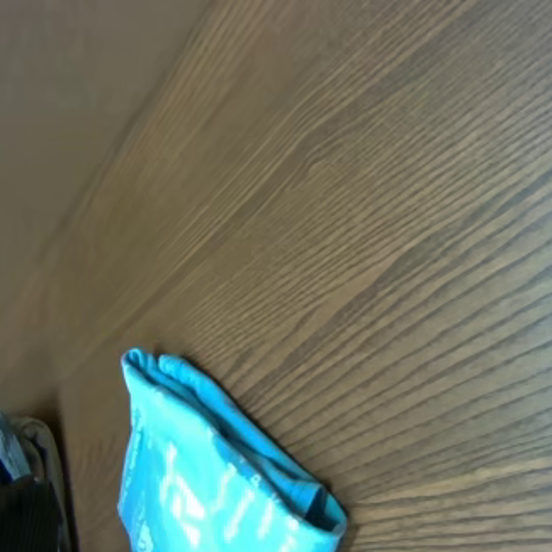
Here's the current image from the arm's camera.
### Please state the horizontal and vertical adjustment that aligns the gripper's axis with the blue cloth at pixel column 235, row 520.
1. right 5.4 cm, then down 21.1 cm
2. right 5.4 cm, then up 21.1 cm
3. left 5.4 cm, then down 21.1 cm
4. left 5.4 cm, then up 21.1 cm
3

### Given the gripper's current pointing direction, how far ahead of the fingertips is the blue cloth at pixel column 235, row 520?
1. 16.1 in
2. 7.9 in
2

